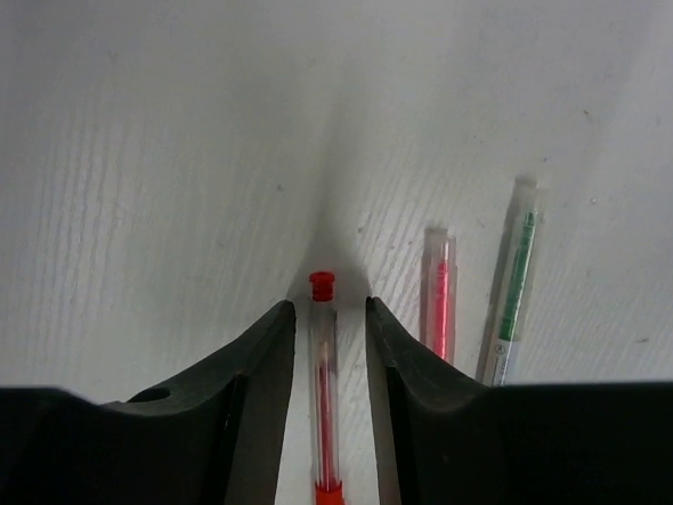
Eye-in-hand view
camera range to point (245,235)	14.2 centimetres
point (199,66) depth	12.6 centimetres
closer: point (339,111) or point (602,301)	point (339,111)
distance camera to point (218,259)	14.3 centimetres
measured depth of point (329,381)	16.0 centimetres
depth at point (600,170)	14.8 centimetres
